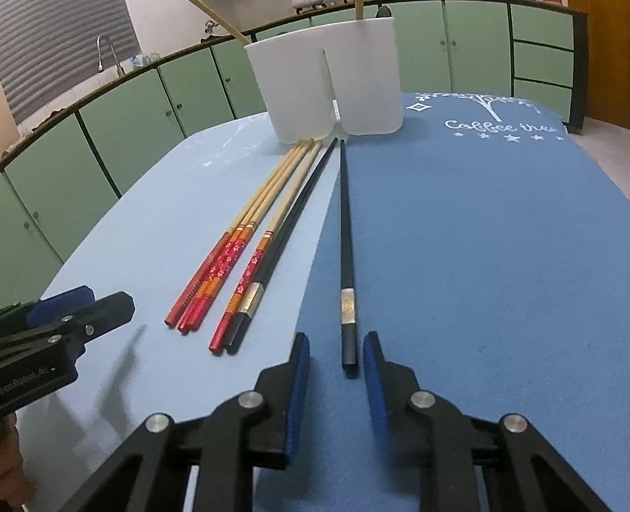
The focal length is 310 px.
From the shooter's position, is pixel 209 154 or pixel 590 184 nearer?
pixel 590 184

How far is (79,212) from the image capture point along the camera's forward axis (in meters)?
1.089

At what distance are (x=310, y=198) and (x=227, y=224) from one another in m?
0.066

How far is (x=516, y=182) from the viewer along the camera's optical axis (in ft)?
0.610

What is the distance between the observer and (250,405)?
0.236 feet

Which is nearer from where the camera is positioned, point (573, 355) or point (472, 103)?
point (573, 355)

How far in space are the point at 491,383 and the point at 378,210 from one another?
5.07 inches

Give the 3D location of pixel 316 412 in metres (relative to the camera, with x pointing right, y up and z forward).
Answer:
(0.000, -0.061, 0.109)

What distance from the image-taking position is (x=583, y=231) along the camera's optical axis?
137mm

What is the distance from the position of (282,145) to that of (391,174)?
0.151m

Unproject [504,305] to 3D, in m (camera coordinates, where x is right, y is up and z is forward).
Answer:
(0.087, -0.022, 0.121)

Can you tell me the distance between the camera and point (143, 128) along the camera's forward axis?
1274 millimetres

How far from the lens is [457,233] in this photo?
16.3 centimetres

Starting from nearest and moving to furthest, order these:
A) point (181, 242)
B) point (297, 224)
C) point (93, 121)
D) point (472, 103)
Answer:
point (297, 224)
point (181, 242)
point (472, 103)
point (93, 121)

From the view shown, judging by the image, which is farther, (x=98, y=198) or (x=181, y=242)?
(x=98, y=198)

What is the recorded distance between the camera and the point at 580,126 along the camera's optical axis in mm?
1147

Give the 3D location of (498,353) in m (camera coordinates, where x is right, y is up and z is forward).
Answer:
(0.076, -0.040, 0.106)

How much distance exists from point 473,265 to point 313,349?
0.091 m

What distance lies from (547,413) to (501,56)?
1.831m

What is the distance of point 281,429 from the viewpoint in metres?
0.067

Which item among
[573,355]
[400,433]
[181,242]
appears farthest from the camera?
[181,242]

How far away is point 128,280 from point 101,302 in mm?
81

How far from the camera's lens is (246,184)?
274 millimetres
